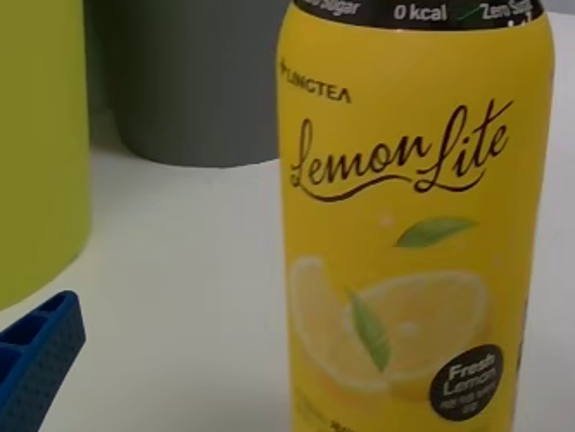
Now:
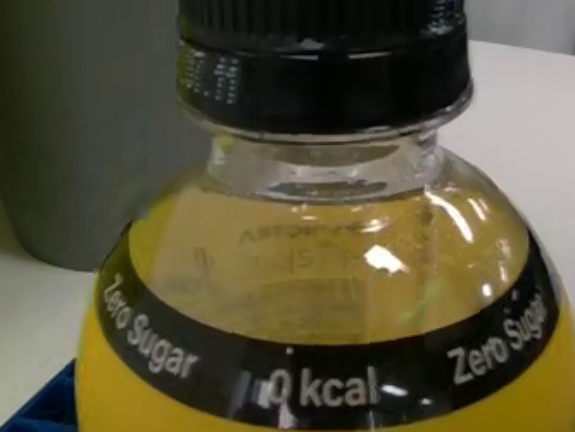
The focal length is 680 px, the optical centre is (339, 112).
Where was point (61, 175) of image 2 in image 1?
[167, 80]
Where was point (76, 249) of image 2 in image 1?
[175, 145]
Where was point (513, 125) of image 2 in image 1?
hidden
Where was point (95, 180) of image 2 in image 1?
[194, 85]
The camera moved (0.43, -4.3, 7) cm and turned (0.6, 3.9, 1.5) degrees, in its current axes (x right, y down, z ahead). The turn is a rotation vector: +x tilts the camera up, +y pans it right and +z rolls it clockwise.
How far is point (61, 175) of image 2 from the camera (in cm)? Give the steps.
Match in image 1: (167, 80)
Lens distortion: small
Corrected for the turn = (167, 80) rotated by (-0.6, -3.9, -1.5) degrees = (116, 92)
Disparity in y = 92 − 175 = -83 px
Pixels from centre = 92 − 112 = -20 px
Depth = (focal length × move down − pixels from centre × move ahead) ÷ disparity = (680 × (-4.3) − (-20) × 7) ÷ (-83) = (-2924 − (-140)) ÷ (-83) = -2784 ÷ (-83) = 33.5 cm
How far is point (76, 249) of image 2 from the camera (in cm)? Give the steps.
Match in image 1: (175, 145)
Lens distortion: small
Corrected for the turn = (175, 145) rotated by (-0.6, -3.9, -1.5) degrees = (126, 158)
Disparity in y = 158 − 249 = -91 px
Pixels from centre = 158 − 112 = 46 px
Depth = (focal length × move down − pixels from centre × move ahead) ÷ disparity = (680 × (-4.3) − 46 × 7) ÷ (-91) = (-2924 − 322) ÷ (-91) = -3246 ÷ (-91) = 35.7 cm
